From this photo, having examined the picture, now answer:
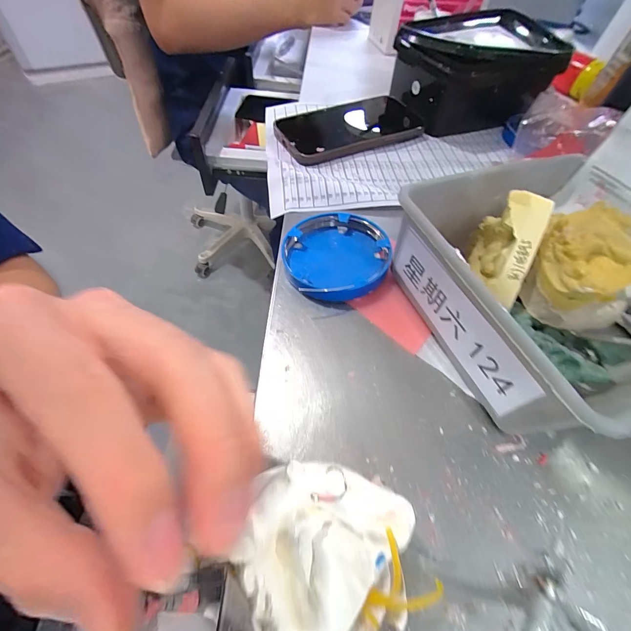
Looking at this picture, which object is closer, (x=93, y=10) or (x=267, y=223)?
(x=93, y=10)

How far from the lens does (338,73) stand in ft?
1.469

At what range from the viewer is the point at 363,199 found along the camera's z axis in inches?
10.94

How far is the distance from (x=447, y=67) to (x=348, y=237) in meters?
0.224

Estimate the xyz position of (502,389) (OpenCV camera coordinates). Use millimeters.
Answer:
(95, 38, 160)

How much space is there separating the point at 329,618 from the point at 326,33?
0.732 meters

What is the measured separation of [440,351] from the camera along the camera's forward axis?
202 mm

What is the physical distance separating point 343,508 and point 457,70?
393mm

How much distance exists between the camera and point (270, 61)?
0.789 meters

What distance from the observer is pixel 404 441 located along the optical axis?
17.0 cm

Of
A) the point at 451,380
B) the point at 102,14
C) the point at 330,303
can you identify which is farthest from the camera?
the point at 102,14

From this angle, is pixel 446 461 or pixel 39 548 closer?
pixel 39 548

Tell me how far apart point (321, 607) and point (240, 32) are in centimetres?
79.0

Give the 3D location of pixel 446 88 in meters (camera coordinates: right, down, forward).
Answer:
(0.138, -0.239, 0.331)

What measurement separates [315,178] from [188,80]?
0.738 m

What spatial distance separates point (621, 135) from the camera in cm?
21.6

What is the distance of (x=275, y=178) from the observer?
0.945ft

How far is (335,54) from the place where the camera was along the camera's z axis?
487 mm

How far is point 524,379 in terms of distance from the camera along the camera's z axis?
0.145 m

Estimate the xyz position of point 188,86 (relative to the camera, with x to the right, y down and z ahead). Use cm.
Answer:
(-31.8, -57.3, 78.6)

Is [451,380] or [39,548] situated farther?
[451,380]

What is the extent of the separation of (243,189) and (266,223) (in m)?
0.514

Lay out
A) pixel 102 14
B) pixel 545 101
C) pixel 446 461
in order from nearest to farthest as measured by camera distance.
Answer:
pixel 446 461 → pixel 545 101 → pixel 102 14
